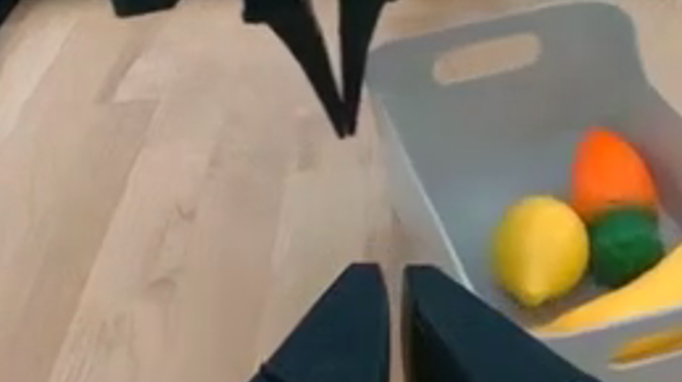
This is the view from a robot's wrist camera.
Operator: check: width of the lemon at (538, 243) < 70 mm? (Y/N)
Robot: Y.
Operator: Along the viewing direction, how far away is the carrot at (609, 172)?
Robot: 389 mm.
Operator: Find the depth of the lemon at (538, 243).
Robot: 364 mm.
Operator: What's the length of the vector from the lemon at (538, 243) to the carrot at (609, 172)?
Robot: 55 mm.
